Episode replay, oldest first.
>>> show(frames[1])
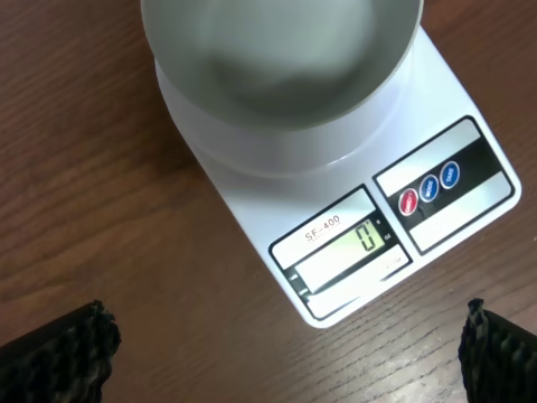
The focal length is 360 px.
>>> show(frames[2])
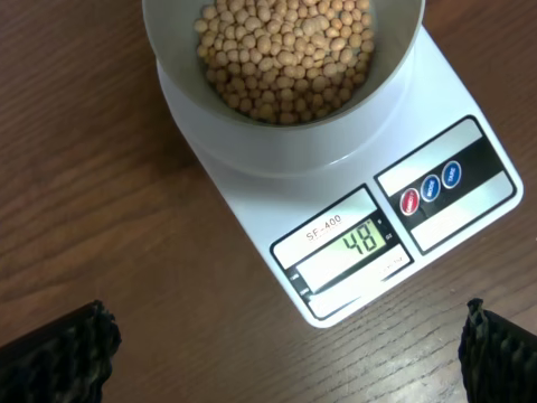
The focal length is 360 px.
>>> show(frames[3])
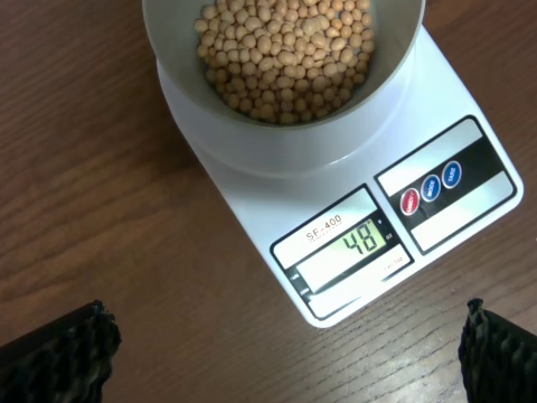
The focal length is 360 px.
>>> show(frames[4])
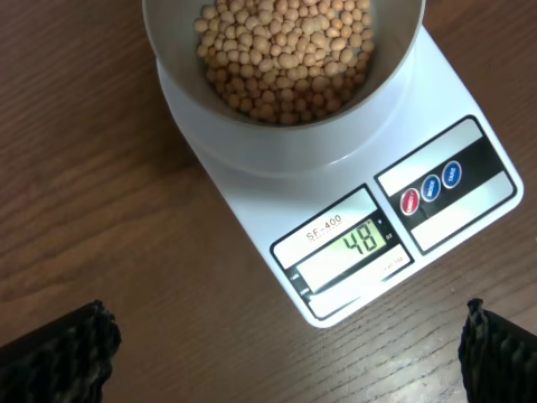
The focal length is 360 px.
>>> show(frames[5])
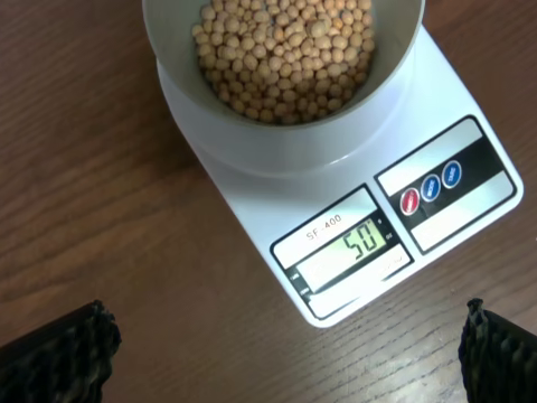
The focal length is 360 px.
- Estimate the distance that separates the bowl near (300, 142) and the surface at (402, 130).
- ~2.6 in.
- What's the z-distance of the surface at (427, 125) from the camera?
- ~8.0 in.
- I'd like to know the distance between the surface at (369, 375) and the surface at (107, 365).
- ~7.1 in.
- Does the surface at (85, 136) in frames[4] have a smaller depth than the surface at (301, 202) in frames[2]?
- No.
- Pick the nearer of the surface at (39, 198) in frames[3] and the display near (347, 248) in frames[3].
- The display near (347, 248) in frames[3].
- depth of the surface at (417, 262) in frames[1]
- ~8.2 in.
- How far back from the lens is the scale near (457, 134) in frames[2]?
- ~7.9 in.
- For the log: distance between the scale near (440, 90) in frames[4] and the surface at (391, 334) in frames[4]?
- ~5.9 in.
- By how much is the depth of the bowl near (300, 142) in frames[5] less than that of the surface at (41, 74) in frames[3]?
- 3.0 in.
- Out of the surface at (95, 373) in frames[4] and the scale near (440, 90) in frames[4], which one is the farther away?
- The scale near (440, 90) in frames[4].
